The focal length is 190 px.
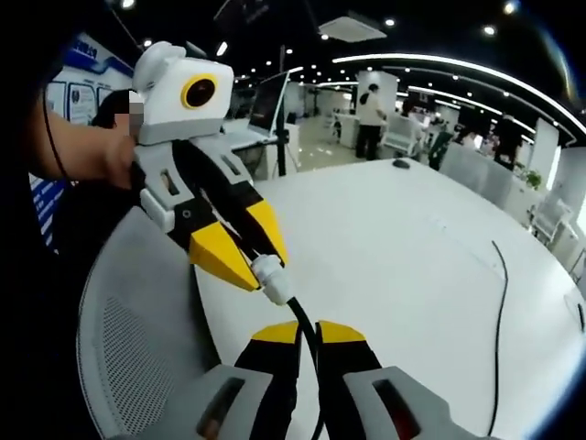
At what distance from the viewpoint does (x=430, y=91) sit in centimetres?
367.7

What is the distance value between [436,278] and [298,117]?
5694mm

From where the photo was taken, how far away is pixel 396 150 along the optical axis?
2.533 m

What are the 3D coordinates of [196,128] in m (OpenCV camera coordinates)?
(-0.081, -0.076, 0.119)

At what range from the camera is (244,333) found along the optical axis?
24.1 centimetres

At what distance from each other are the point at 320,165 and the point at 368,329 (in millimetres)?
3095

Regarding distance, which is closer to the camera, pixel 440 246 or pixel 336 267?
pixel 336 267

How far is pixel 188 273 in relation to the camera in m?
0.327

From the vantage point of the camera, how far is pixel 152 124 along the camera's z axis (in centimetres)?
8.2

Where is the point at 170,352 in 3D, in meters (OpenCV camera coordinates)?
(-0.175, 0.167, 0.174)

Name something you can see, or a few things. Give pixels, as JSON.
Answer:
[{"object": "black cable", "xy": [300, 321]}]

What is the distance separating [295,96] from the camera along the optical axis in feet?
15.583

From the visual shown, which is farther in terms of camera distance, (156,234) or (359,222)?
(359,222)

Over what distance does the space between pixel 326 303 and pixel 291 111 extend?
5.717m

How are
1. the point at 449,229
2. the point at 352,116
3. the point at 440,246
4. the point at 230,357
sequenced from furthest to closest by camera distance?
the point at 352,116
the point at 449,229
the point at 440,246
the point at 230,357

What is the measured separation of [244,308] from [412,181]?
0.796m

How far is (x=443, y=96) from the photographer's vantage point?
3.507 metres

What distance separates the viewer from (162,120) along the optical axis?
0.087 m
